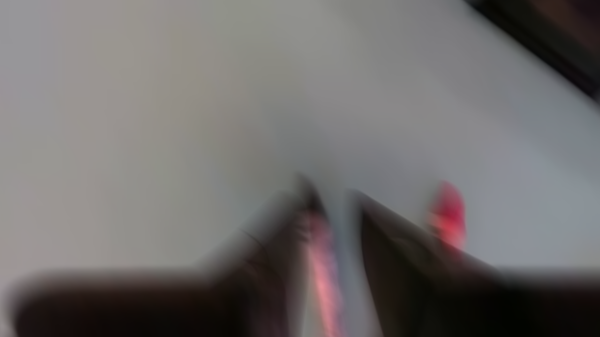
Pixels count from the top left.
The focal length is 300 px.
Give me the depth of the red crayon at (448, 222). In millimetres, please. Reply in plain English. The red crayon at (448, 222) sits about 114 millimeters away.
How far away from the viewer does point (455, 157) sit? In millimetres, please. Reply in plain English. Looks like 116 millimeters.
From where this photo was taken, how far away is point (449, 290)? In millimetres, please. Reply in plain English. Estimated at 51 millimeters.
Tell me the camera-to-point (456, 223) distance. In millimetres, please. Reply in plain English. Approximately 114 millimeters.
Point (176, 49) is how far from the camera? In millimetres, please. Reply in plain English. Looks like 106 millimeters.
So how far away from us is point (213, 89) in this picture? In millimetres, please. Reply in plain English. It's roughly 108 millimeters from the lens.
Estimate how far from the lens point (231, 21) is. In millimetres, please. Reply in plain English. 106 millimeters or so.
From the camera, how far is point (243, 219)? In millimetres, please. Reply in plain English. Depth: 115 millimeters.
